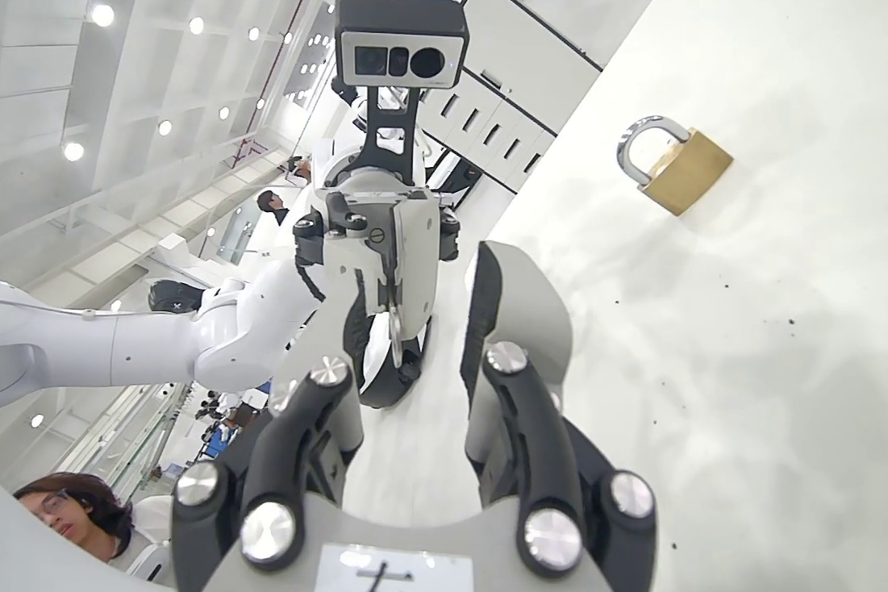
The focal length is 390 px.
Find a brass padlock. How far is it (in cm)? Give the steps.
Location: (685, 172)
Edges: (629, 128), (707, 190)
Apparent size = sqrt((707 - 629)**2 + (190 - 128)**2) = 100 px
Real size ~ 6.1 cm
Distance from the camera = focal length * real size / apparent size = 390 * 6.1 / 100 = 23.8 cm
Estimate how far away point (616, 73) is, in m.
0.410
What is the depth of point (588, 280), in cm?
29.8
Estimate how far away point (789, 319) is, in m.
0.157
